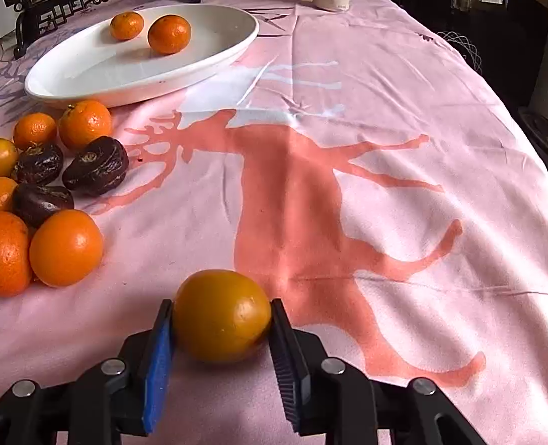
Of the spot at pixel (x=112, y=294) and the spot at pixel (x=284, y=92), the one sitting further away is the spot at pixel (x=284, y=92).
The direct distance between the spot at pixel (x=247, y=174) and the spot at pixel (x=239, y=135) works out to 4 cm.
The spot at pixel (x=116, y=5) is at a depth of 49 cm.
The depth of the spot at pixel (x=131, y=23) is 30 cm.
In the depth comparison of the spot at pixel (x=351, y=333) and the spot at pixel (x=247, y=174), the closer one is the spot at pixel (x=351, y=333).
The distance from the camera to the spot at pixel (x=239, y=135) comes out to 20 cm.
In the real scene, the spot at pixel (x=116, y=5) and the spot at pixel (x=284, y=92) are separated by 57 cm, point to point.
